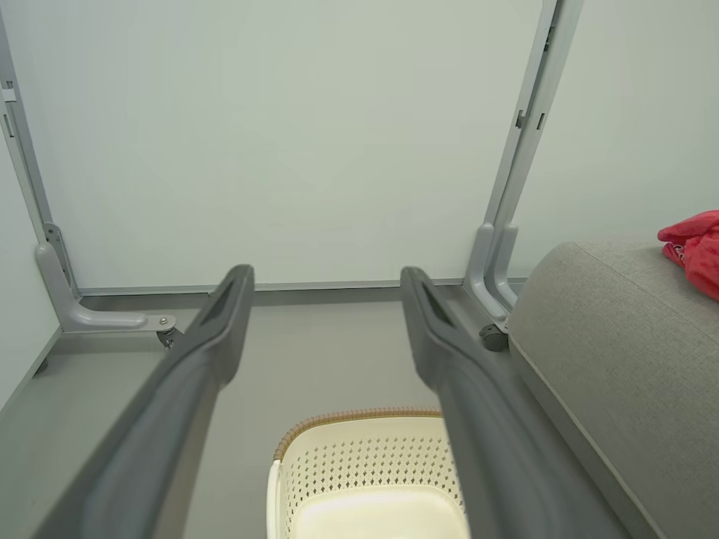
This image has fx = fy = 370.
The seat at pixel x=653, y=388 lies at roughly 47.4 cm from the camera.
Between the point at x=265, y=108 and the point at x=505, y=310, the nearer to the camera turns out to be the point at x=265, y=108.
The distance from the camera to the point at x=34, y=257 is 55.6 cm.
